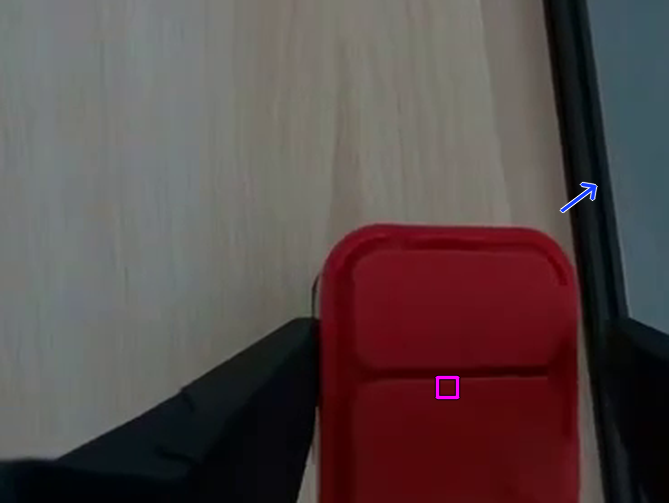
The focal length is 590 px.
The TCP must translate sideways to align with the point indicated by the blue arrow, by 3.7 inches to the right.
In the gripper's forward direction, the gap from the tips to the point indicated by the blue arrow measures 9.0 inches.
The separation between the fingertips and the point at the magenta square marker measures 0.4 inches.
